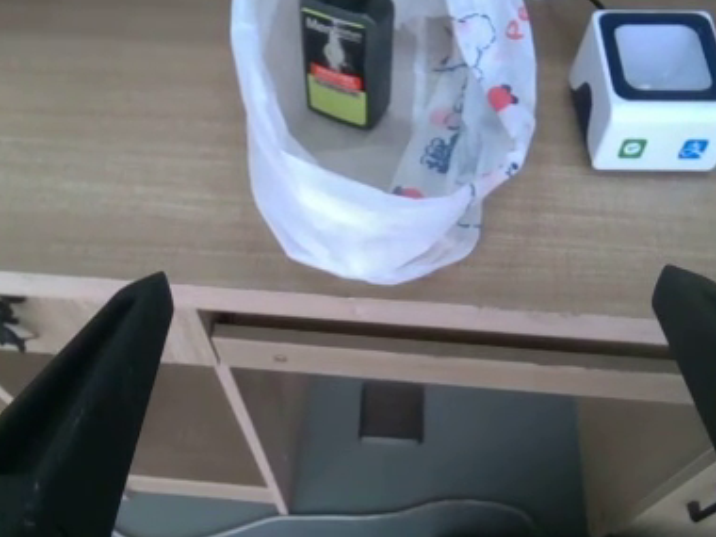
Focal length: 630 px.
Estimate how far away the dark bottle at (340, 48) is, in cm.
45.4
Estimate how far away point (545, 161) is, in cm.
47.6
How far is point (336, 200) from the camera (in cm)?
33.9
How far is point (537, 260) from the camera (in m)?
0.424
